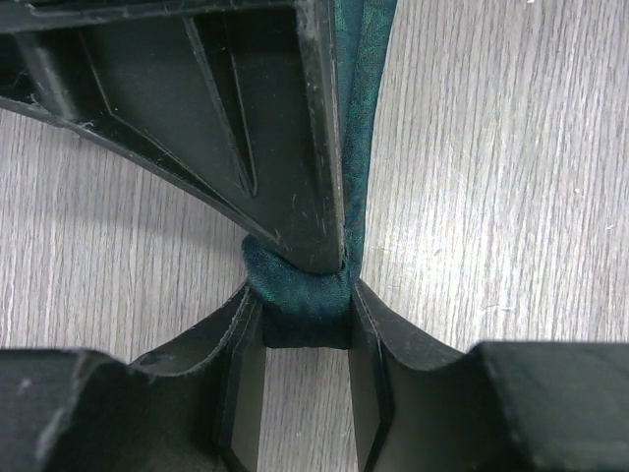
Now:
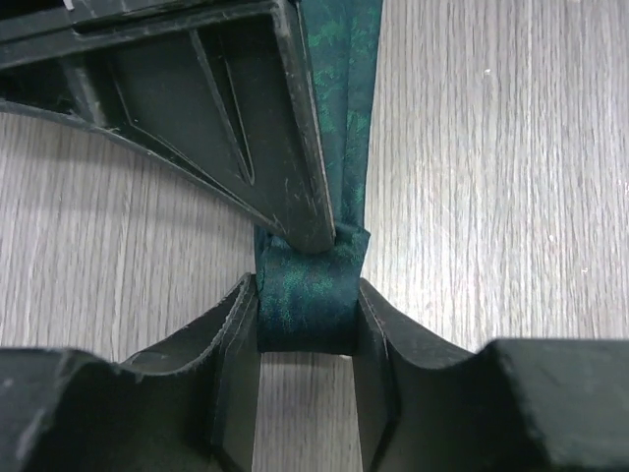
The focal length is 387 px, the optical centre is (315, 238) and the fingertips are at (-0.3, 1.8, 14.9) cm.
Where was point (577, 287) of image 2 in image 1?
[598, 244]
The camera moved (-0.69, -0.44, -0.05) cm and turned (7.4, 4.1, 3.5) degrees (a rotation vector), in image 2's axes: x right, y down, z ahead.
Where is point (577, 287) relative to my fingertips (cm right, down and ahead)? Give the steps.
Same point in image 1: (598, 244)
Lens distortion: small
Without the rotation = (598, 244) rotated by (-7.4, -4.1, -3.5) degrees = (561, 277)
Parallax in x = 561 - 577 = -16 px
Pixels from centre = 561 - 315 = 246 px
Depth = (focal length * move right - pixels from centre * move ahead) / parallax = (387 * (-0.69) - 246 * (-0.05)) / (-16) = (-267.03 - (-12.3)) / (-16) = -254.73 / (-16) = 15.9 cm
Right of the camera ~ 10.9 cm
Down from the camera ~ 2.1 cm
Offset = (right, down, depth) - fingertips = (10.9, 2.1, 15.9) - (-0.3, 1.8, 14.9) = (11.2, 0.3, 1.0) cm
Between the fingers? no
